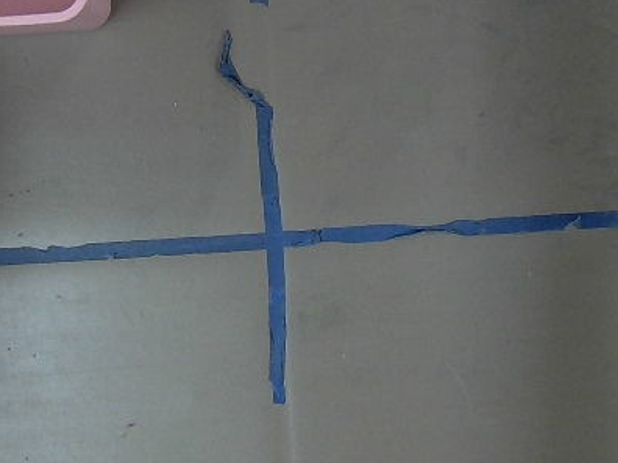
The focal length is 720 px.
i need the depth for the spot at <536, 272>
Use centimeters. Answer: Approx. 43.8 centimetres
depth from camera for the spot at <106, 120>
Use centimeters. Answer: Approx. 40.4 centimetres
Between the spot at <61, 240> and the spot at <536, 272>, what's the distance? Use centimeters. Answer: Approx. 28.1 centimetres
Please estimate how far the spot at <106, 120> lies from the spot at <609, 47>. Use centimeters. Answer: Approx. 28.9 centimetres
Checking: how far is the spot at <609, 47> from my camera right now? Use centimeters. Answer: Approx. 41.9 centimetres
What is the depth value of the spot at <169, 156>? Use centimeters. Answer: Approx. 41.0 centimetres
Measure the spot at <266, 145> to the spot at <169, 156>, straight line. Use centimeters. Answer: Approx. 5.6 centimetres
